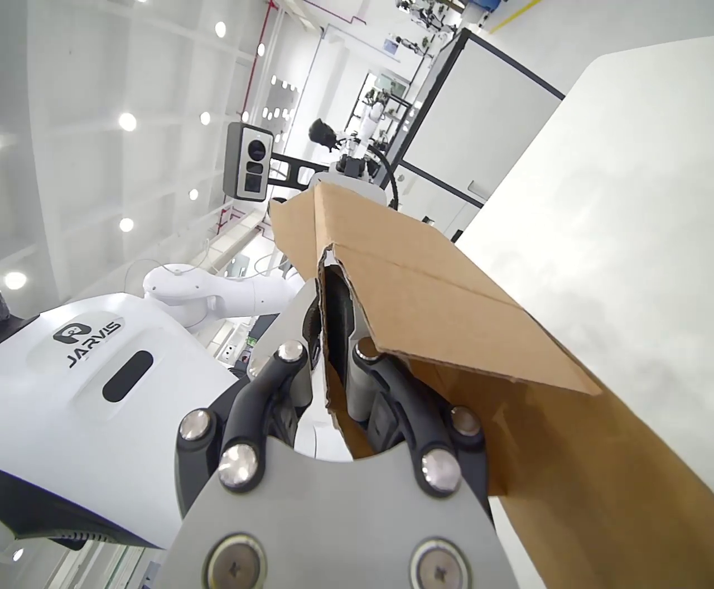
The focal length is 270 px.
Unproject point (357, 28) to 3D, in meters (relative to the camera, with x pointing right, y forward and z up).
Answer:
(0.360, 5.164, 5.281)

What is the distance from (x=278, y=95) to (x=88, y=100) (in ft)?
13.18

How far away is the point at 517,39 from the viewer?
8.190ft

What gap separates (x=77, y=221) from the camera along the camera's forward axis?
3.40 m

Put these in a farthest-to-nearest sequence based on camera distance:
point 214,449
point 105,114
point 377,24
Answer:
1. point 377,24
2. point 105,114
3. point 214,449

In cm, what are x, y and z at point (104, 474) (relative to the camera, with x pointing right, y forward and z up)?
(-23.6, 25.4, -18.9)

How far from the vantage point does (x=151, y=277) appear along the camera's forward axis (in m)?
0.51

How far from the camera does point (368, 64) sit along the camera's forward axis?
216.41 inches

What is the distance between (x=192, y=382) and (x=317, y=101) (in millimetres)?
7101

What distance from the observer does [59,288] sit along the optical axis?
3441 mm

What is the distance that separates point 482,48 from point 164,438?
1.05 meters

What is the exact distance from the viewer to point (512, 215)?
0.51m

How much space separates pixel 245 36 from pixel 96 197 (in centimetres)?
421.6

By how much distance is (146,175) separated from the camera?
13.745 ft

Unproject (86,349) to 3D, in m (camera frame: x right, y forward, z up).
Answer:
(-0.284, 0.292, -0.071)

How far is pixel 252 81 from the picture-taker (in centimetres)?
559.5

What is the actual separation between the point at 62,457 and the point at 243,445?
32.5 centimetres

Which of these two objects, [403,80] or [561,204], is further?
[403,80]

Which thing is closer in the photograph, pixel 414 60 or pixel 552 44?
pixel 552 44

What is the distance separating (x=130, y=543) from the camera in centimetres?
28.6

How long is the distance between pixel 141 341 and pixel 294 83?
7.36 metres

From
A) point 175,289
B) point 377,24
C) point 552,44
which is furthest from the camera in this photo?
point 377,24

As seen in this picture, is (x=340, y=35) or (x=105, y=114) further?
(x=340, y=35)
